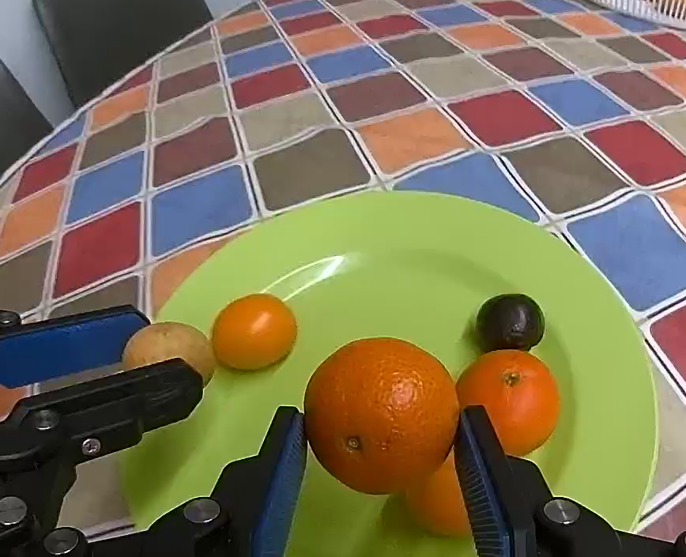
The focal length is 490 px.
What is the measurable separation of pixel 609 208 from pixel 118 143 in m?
0.39

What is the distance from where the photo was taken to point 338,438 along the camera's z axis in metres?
0.11

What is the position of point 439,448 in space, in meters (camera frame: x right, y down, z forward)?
(0.023, 0.041, 0.110)

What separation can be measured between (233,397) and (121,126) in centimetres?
33.3

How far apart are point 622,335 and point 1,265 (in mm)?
403

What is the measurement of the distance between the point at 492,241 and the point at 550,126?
150mm

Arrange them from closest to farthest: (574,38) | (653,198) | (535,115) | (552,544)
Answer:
(552,544)
(653,198)
(535,115)
(574,38)

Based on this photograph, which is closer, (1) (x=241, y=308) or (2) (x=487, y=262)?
(1) (x=241, y=308)

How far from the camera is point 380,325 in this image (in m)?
0.22

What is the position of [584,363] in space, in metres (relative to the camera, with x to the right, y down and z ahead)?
(0.098, 0.034, 0.179)

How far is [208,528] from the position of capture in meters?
0.07

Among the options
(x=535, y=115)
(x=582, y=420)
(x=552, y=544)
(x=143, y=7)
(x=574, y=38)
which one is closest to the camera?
(x=552, y=544)

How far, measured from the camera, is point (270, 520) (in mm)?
81

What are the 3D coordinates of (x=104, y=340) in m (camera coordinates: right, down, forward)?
(-0.077, 0.020, 0.143)

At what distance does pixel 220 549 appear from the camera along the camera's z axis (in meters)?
0.07

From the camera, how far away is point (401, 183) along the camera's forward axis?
0.956 feet

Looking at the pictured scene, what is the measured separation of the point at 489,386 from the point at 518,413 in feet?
0.04

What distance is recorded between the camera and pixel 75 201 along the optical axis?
342mm

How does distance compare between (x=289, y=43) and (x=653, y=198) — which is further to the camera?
(x=289, y=43)

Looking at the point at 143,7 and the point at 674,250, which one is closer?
the point at 674,250

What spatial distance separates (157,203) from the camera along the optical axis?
0.32m

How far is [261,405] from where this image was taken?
20.0cm

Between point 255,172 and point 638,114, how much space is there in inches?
11.77
